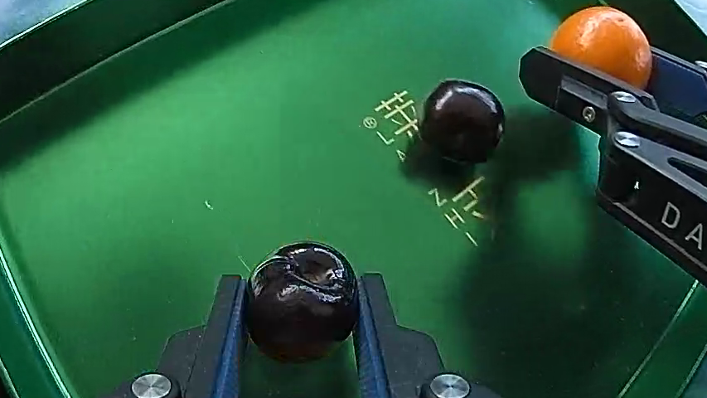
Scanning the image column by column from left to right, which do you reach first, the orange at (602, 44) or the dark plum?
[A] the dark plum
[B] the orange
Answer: [A]
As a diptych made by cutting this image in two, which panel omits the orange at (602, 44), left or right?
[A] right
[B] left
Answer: [B]
